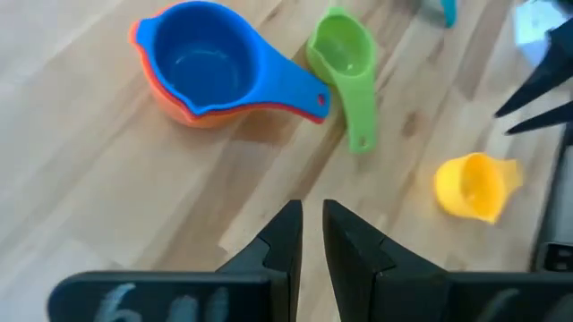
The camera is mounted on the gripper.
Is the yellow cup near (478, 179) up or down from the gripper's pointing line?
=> Down
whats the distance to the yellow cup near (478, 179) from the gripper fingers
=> ~30.6 cm
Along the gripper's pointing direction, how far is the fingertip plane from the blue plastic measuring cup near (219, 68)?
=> ~15.3 cm
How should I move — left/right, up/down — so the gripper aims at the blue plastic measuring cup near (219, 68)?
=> Left by 6.7 cm; up by 4.8 cm
